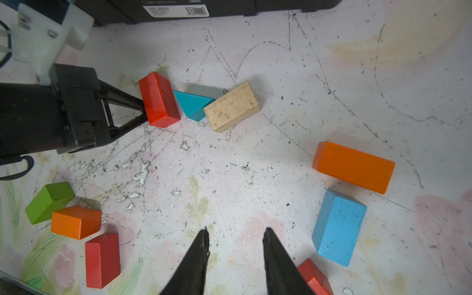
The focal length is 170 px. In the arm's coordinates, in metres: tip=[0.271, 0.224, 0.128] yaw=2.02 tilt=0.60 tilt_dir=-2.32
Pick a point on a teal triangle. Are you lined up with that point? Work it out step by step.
Teal triangle: pixel (193, 104)
Spot straight below the gripper: (256, 197)
Error right in the image ≈ -0.072 m
Error up in the image ≈ 0.105 m
Image right, in the arm's axes = (cos(yaw), sin(yaw)) = (cos(2.02), sin(2.02)) = (-0.434, 0.901)
Image up, in the arm's axes = (-sin(yaw), cos(yaw)) = (-0.901, -0.434)
Move = error right × image right + error up × image up = -0.072 × (-0.434, 0.901) + 0.105 × (-0.901, -0.434) = (-0.063, -0.110) m
Target = tip + move = (0.271, 0.224) + (-0.063, -0.110) = (0.208, 0.114) m
Distance to move = √((-0.063)² + (-0.110)²) = 0.127 m
Lined up (within 0.02 m)? 0.127 ≥ 0.02, so no
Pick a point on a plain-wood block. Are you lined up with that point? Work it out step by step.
Plain-wood block: pixel (232, 106)
Spot straight below the gripper: (256, 197)
Error right in the image ≈ -0.023 m
Error up in the image ≈ 0.100 m
Image right, in the arm's axes = (cos(yaw), sin(yaw)) = (cos(2.02), sin(2.02)) = (-0.434, 0.901)
Image up, in the arm's axes = (-sin(yaw), cos(yaw)) = (-0.901, -0.434)
Move = error right × image right + error up × image up = -0.023 × (-0.434, 0.901) + 0.100 × (-0.901, -0.434) = (-0.080, -0.064) m
Target = tip + move = (0.271, 0.224) + (-0.080, -0.064) = (0.191, 0.160) m
Distance to move = √((-0.080)² + (-0.064)²) = 0.102 m
Lined up (within 0.02 m)? 0.102 ≥ 0.02, so no
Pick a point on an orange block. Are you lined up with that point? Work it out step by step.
Orange block: pixel (353, 167)
Spot straight below the gripper: (256, 197)
Error right in the image ≈ 0.095 m
Error up in the image ≈ 0.038 m
Image right, in the arm's axes = (cos(yaw), sin(yaw)) = (cos(2.02), sin(2.02)) = (-0.434, 0.901)
Image up, in the arm's axes = (-sin(yaw), cos(yaw)) = (-0.901, -0.434)
Move = error right × image right + error up × image up = 0.095 × (-0.434, 0.901) + 0.038 × (-0.901, -0.434) = (-0.075, 0.069) m
Target = tip + move = (0.271, 0.224) + (-0.075, 0.069) = (0.196, 0.293) m
Distance to move = √((-0.075)² + 0.069²) = 0.102 m
Lined up (within 0.02 m)? 0.102 ≥ 0.02, so no
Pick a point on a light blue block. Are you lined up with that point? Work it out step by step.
Light blue block: pixel (338, 227)
Spot straight below the gripper: (256, 197)
Error right in the image ≈ 0.082 m
Error up in the image ≈ -0.017 m
Image right, in the arm's axes = (cos(yaw), sin(yaw)) = (cos(2.02), sin(2.02)) = (-0.434, 0.901)
Image up, in the arm's axes = (-sin(yaw), cos(yaw)) = (-0.901, -0.434)
Move = error right × image right + error up × image up = 0.082 × (-0.434, 0.901) + (-0.017) × (-0.901, -0.434) = (-0.020, 0.081) m
Target = tip + move = (0.271, 0.224) + (-0.020, 0.081) = (0.251, 0.305) m
Distance to move = √((-0.020)² + 0.081²) = 0.083 m
Lined up (within 0.02 m)? 0.083 ≥ 0.02, so no
